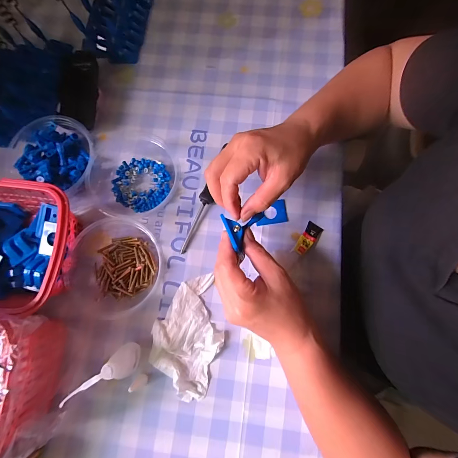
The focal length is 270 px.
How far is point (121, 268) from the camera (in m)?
0.315
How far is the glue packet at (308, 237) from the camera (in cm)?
34.3
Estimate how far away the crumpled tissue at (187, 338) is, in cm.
32.6
